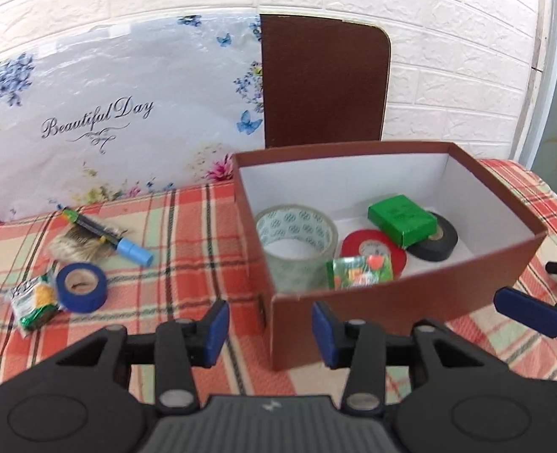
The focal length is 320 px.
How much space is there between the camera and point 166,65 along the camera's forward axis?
1.151 feet

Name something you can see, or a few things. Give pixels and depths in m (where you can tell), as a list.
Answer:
- green-orange sachet (358, 273)
- green-yellow sachet (34, 301): 0.239 m
- brown board (324, 81): 0.426 m
- blue marker (133, 252): 0.311 m
- green packet (400, 218): 0.335 m
- blue tape roll (81, 286): 0.270 m

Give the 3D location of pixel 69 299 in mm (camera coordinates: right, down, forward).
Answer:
(-201, 69, 251)

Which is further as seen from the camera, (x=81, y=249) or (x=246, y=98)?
(x=246, y=98)

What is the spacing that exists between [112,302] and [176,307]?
0.233 feet

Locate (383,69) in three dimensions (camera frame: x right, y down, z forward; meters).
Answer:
(0.167, -0.248, 0.438)

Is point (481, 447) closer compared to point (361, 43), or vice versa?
point (481, 447)

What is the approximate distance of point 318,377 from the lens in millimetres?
234

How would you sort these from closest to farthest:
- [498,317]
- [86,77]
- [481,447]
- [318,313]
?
1. [481,447]
2. [318,313]
3. [498,317]
4. [86,77]

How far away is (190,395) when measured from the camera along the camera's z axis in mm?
60

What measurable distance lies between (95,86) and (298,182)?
11.51 inches

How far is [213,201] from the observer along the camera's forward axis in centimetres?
41.1

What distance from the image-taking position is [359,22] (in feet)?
1.282

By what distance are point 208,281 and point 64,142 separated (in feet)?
0.958

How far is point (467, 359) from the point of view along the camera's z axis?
0.072m

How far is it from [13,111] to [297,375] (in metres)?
0.479

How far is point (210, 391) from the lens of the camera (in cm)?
21.8

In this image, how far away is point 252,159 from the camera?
0.307 m
